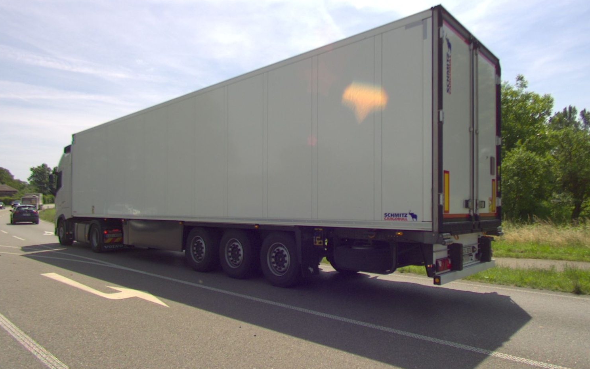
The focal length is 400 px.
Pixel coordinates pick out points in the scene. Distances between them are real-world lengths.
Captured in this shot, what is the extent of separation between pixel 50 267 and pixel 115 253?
2.75 meters

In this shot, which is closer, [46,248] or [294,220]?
[294,220]

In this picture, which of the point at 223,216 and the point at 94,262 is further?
the point at 94,262

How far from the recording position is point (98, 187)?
41.1ft

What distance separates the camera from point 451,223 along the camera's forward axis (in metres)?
4.92

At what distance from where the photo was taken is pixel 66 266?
32.0ft

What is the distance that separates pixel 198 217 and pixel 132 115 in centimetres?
416

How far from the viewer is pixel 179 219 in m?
9.32

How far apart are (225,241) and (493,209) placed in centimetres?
531

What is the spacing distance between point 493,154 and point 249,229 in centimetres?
504

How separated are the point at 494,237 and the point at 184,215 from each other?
6.64m

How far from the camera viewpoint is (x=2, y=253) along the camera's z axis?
12573mm

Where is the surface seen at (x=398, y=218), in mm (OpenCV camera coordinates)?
(1436, 470, 5430)

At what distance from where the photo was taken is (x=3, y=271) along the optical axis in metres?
9.02

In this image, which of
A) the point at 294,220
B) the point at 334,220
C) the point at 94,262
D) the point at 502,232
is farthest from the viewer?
the point at 94,262

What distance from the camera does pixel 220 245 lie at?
8.24 metres

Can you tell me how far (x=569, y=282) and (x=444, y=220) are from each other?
3.86 meters

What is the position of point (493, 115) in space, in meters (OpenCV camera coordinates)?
(2.33, -0.78, 4.64)

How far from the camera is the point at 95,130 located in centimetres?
1276

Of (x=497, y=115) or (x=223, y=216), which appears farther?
(x=223, y=216)

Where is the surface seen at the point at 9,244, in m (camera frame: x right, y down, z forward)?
(-11.17, 2.29, 15.54)

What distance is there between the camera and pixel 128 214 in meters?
11.0

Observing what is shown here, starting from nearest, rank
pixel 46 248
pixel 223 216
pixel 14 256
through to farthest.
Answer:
pixel 223 216 < pixel 14 256 < pixel 46 248
